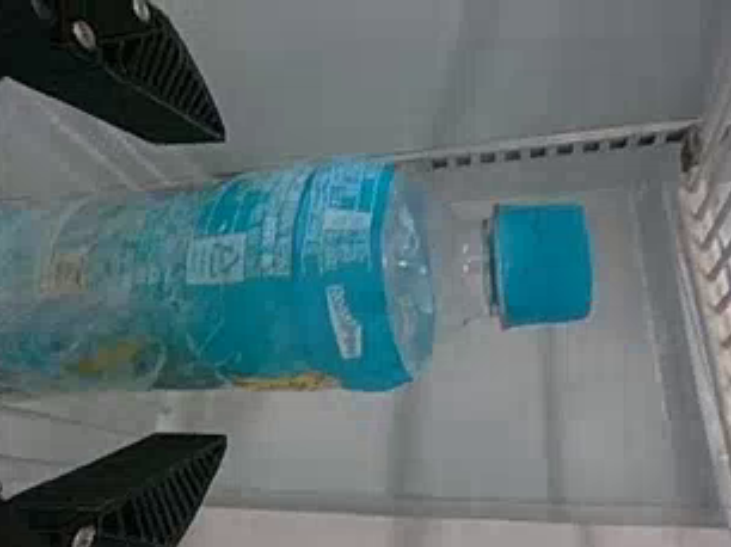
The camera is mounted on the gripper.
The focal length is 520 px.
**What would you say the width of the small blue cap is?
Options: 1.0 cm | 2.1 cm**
2.1 cm

